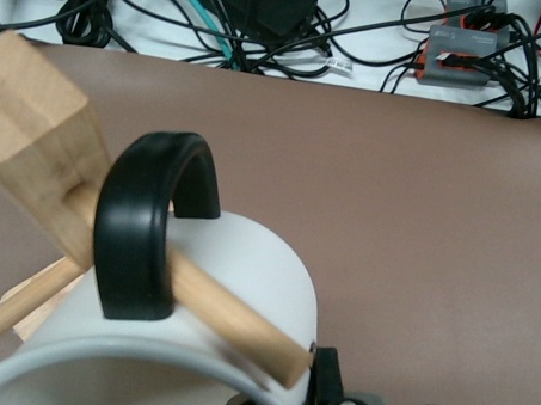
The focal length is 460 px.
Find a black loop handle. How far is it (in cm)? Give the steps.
Pixel: (165, 167)
Endpoints: (157, 133), (157, 319)
Size in pixels = 319 - 133 = 186 px
True size ≈ 4.5 cm
Depth = focal length × true size / size in pixels = 460 × 4.5 / 186 = 11.1 cm
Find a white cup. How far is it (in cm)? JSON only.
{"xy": [88, 374], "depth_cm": 15.6}
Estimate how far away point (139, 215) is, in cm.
9.7
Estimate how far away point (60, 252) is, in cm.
40.4
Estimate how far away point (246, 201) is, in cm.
46.7
